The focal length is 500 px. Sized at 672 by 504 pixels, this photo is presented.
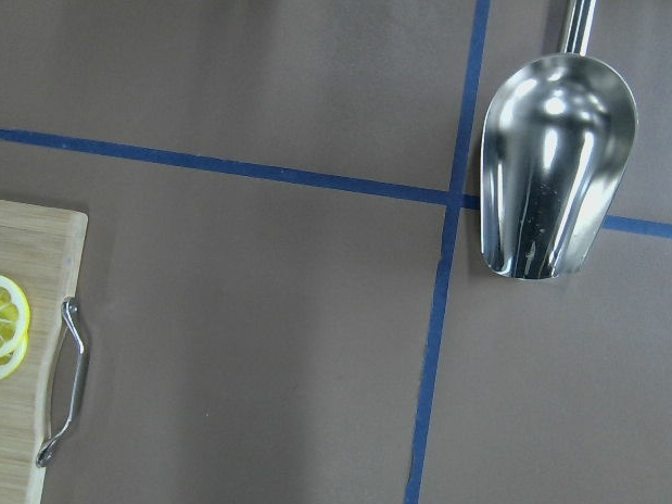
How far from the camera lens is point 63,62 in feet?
1.19

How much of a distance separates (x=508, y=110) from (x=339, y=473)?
26.8cm

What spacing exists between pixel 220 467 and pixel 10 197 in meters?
0.24

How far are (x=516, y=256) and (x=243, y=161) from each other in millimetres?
199

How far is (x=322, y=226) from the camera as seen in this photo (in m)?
0.35

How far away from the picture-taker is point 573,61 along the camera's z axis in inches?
12.15

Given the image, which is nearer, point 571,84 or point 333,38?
point 571,84

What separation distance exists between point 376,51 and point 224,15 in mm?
113

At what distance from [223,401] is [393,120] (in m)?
0.23

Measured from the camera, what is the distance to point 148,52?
0.36m

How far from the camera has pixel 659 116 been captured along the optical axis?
352 mm

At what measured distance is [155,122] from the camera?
0.36 metres

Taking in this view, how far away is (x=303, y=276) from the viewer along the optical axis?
0.35 metres

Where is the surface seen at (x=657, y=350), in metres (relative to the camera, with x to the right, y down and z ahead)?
(0.222, 0.068, 0.348)

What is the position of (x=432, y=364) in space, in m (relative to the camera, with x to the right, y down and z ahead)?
(0.067, 0.078, 0.350)

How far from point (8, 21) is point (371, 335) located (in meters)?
0.35

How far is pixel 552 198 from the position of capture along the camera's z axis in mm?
323

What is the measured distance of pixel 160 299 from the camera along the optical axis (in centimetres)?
35.5

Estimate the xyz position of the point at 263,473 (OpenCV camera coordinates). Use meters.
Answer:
(-0.051, 0.154, 0.349)

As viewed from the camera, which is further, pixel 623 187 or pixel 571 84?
pixel 623 187

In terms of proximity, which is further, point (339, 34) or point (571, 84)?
point (339, 34)
